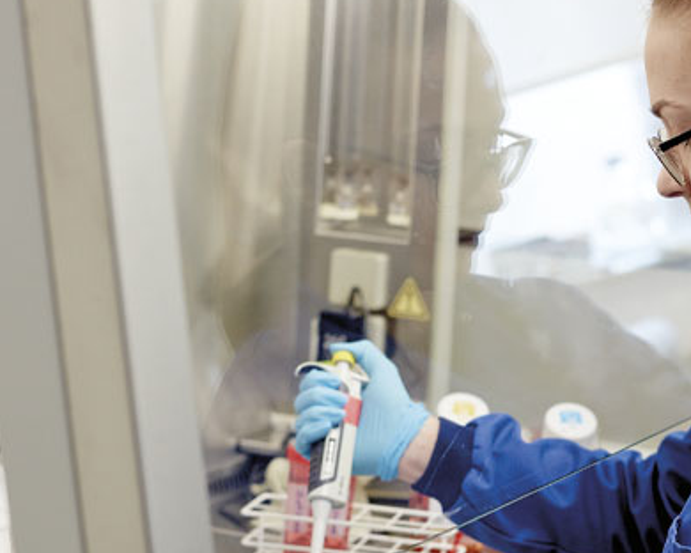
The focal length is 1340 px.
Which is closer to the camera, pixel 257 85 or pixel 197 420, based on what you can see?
pixel 197 420

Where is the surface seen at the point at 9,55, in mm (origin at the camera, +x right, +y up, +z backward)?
(-216, 143, -883)

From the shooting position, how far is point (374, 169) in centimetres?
182

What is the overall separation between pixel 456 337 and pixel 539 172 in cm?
24

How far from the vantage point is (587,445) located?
4.82ft

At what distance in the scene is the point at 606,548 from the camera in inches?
55.0

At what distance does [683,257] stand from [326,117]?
55 centimetres

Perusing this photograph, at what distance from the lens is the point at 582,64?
1.62 metres

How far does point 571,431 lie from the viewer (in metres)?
1.49

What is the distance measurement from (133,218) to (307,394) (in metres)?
0.44

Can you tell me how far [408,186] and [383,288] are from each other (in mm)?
157

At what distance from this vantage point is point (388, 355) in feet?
4.85

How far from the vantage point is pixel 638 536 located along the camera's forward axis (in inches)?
55.1

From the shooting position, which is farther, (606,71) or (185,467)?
(606,71)

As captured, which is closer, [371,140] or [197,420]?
[197,420]

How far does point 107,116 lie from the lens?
2.77 ft

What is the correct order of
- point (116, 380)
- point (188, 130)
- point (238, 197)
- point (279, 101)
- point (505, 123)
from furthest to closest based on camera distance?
point (279, 101) > point (505, 123) > point (238, 197) > point (188, 130) > point (116, 380)

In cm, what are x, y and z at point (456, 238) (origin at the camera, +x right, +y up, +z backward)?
(12, 4, -147)

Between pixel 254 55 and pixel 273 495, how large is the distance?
0.59 metres

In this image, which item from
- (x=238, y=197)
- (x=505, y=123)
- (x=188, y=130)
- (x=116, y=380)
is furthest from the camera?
(x=505, y=123)

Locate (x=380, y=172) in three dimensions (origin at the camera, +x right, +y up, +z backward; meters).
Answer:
(0.05, 0.14, -1.81)

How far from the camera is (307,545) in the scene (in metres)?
1.30

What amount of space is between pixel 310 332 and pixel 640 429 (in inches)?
16.5
